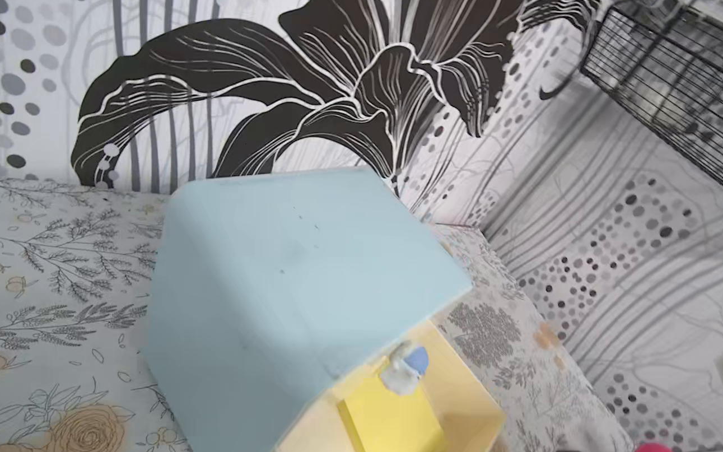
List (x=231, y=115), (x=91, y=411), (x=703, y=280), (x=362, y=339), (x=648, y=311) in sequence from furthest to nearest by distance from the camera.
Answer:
(x=648, y=311)
(x=703, y=280)
(x=231, y=115)
(x=91, y=411)
(x=362, y=339)

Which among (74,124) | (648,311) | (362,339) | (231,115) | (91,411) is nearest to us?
(362,339)

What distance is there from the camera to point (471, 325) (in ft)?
1.722

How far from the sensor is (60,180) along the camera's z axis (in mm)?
374

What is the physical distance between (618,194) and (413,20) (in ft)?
1.445

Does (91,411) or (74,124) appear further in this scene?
(74,124)

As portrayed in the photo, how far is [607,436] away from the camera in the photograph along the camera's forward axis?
0.506m

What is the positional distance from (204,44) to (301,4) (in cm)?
9.7

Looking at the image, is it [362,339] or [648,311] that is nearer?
[362,339]

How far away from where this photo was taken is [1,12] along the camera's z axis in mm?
291

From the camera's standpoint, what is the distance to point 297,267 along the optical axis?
20.1cm

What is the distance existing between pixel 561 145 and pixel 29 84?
0.725m

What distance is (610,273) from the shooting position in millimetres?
621

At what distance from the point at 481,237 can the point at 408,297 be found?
0.544m

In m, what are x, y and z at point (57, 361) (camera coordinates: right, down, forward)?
(-0.214, 0.090, 0.266)

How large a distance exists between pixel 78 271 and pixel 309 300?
24.5 cm

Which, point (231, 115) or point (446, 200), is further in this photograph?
point (446, 200)

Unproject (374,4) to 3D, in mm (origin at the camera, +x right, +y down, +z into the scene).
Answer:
(15, -211, 404)

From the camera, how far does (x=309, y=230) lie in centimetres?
22.7

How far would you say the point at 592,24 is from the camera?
0.549m

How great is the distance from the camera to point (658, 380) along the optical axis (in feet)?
1.842

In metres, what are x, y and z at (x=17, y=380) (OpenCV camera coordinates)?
(-0.227, 0.096, 0.248)

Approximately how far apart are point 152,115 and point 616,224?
676mm
